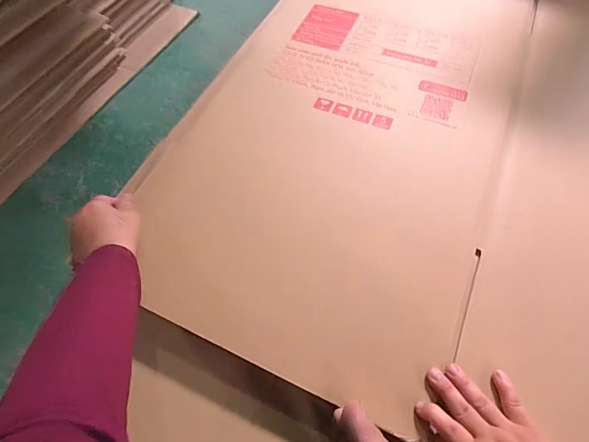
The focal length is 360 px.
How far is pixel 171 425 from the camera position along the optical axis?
0.445 m

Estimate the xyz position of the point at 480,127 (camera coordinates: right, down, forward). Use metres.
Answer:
(0.280, -0.141, 0.531)

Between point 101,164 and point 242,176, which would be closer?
point 242,176

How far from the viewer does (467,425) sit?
364 millimetres

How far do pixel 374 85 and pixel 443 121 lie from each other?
12.9 cm

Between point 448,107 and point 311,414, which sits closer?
point 311,414

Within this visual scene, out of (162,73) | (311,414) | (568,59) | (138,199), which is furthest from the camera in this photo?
(162,73)

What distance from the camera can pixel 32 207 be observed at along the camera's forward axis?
598mm

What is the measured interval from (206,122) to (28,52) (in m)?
0.371

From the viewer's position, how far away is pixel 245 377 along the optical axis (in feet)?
1.540

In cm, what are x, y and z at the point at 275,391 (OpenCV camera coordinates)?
(-2.3, 21.3, 46.2)

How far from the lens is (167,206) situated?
487 mm

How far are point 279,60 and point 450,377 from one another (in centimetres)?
54.7

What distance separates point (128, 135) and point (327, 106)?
376 millimetres

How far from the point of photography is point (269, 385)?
0.465 m

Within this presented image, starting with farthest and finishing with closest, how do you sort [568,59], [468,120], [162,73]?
[162,73] → [568,59] → [468,120]

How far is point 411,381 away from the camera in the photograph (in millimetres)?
400

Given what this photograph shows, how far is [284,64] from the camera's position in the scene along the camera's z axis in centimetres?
62.0

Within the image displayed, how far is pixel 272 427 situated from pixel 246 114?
44.1 cm

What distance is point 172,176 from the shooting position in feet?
1.665

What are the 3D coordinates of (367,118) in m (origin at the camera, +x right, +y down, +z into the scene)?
(0.115, -0.163, 0.556)

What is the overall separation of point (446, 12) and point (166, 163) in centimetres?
58.4

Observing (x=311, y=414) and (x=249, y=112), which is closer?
(x=311, y=414)
